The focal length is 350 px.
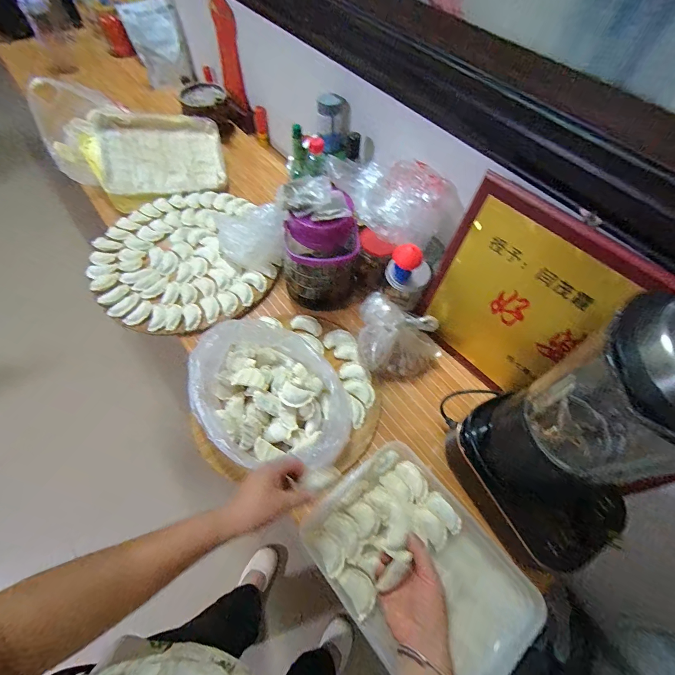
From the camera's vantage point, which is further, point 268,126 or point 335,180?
point 268,126

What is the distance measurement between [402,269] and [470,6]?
0.38 m

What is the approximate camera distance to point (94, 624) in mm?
318

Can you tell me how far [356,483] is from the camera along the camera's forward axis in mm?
554

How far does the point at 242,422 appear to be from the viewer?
604mm

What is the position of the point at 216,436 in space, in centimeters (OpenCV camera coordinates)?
(-19.7, 16.2, 56.2)

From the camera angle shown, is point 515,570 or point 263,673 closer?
point 515,570

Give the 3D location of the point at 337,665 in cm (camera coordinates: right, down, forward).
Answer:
(-0.1, 92.5, 97.2)

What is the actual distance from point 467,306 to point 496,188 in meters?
0.25

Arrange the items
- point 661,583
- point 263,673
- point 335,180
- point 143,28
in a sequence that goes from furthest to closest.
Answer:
point 143,28
point 263,673
point 661,583
point 335,180

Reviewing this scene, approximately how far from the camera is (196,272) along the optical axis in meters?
0.81

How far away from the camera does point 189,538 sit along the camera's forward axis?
0.38 m

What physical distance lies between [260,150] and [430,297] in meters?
0.82

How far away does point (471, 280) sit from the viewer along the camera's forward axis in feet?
2.25

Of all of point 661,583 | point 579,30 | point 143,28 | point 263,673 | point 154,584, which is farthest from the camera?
point 143,28

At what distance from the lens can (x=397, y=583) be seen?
427mm

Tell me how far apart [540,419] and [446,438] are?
195mm

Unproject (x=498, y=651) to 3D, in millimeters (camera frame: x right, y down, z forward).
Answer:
(214, 418, 459)

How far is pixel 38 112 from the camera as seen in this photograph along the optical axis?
87.1cm

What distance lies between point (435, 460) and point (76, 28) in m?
2.22

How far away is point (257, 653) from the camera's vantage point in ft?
3.27

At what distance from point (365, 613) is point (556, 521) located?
305 millimetres

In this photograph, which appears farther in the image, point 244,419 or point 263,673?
point 263,673
